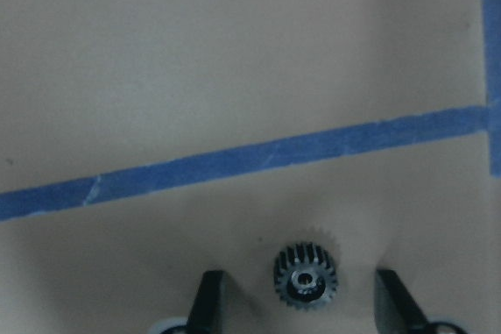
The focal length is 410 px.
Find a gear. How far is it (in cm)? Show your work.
Pixel: (306, 282)
Opposite edges: (298, 244), (311, 308)
Size in the image = sqrt((311 - 298)**2 + (308 - 244)**2) = 65 px
True size ~ 2.3 cm
Distance from the camera = focal length * true size / size in the image = 410 * 2.3 / 65 = 14.5 cm
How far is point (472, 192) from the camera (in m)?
0.142
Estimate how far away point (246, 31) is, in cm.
12.7
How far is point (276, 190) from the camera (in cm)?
14.1
